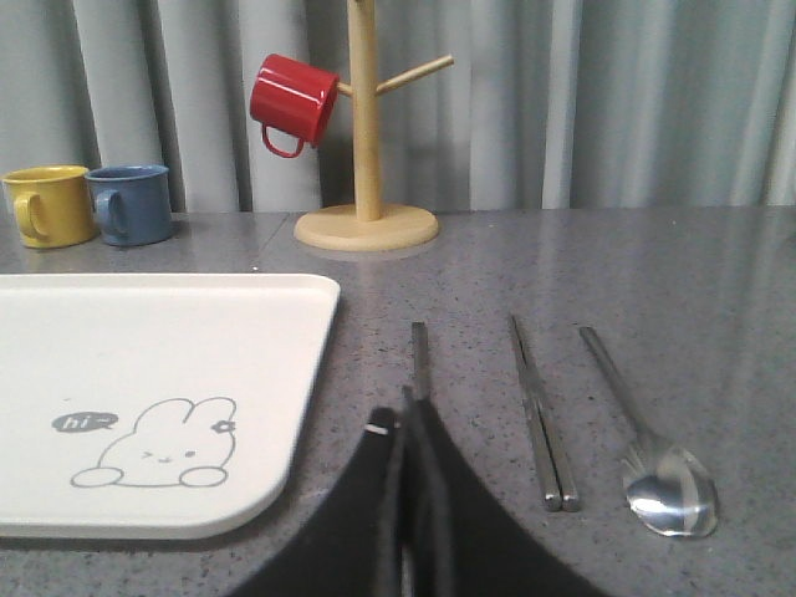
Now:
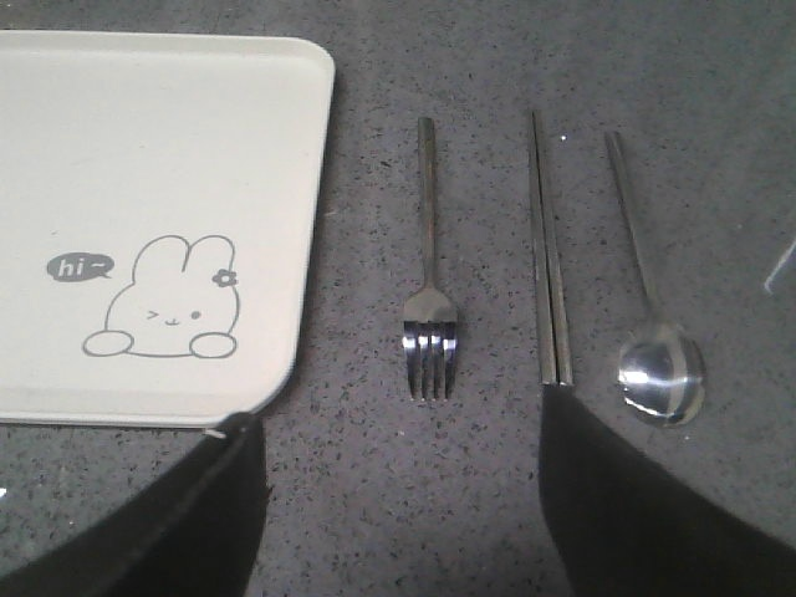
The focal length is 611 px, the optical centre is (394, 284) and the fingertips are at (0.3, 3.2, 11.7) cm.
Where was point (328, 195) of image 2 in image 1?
[329, 371]
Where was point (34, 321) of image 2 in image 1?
[29, 461]
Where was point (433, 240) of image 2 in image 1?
[427, 396]
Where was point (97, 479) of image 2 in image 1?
[56, 595]
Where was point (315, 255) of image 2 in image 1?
[312, 410]
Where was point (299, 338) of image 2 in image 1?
[290, 470]
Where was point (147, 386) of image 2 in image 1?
[129, 510]
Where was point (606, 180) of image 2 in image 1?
[586, 357]
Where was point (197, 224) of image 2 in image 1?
[203, 390]
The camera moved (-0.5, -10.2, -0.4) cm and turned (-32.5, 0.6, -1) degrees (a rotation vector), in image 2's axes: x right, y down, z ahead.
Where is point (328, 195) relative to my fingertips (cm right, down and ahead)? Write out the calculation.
Same point in image 1: (329, 371)
Lens distortion: small
With the camera's turn undone = (329, 371) rotated by (32.5, -0.6, 1) degrees = (318, 5)
Disparity in y = 5 - 195 = -190 px
Pixels from centre = 5 - 284 = -279 px
Depth = (focal length * move down - pixels from centre * move ahead) / disparity = (611 * (-10.2) - (-279) * (-0.4)) / (-190) = (-6232.2 - 111.6) / (-190) = -6343.8 / (-190) = 33.4 cm
Right of the camera = (x - centre x) * depth / focal length = (328 - 394) * 33.4 / 611 = -3.6 cm
Down from the camera = (y - centre y) * depth / focal length = (195 - 284) * 33.4 / 611 = -4.9 cm
From the fingertips = (right, down, depth) - fingertips = (-3.6, -4.9, 33.4) - (0.3, 3.2, 11.7) = (-3.9, -8.1, 21.7) cm
Between the fingers? no
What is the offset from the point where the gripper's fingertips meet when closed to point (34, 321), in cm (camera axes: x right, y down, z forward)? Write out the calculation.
Same point in image 1: (29, 461)
Lens distortion: small
With the camera's turn undone = (29, 461) rotated by (32.5, -0.6, 1) degrees = (19, 98)
Disparity in y = 98 - 321 = -223 px
Pixels from centre = 98 - 284 = -186 px
Depth = (focal length * move down - pixels from centre * move ahead) / disparity = (611 * (-10.2) - (-186) * (-0.4)) / (-223) = (-6232.2 - 74.4) / (-223) = -6306.6 / (-223) = 28.3 cm
Right of the camera ~ -16.5 cm
Down from the camera ~ 1.7 cm
From the fingertips = (right, down, depth) - fingertips = (-16.5, 1.7, 28.3) - (0.3, 3.2, 11.7) = (-16.8, -1.5, 16.6) cm
Between the fingers? no
